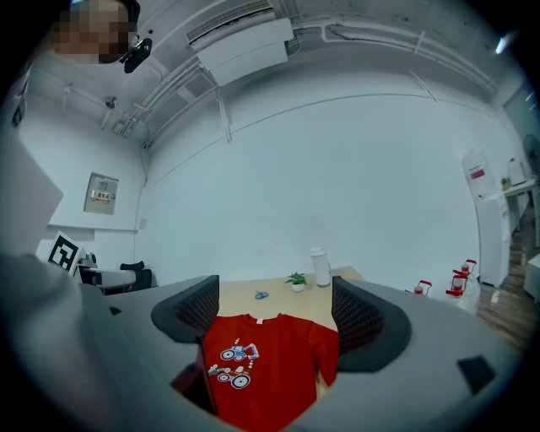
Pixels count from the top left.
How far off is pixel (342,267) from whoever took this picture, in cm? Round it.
Close to 73 cm.
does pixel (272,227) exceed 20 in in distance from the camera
yes
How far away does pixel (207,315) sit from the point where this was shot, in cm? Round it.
Roughly 6 cm.
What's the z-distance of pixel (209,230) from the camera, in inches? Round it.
It's roughly 42 in from the lens.
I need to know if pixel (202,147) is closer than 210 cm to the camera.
yes
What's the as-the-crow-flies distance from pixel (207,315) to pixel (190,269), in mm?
~1375 mm
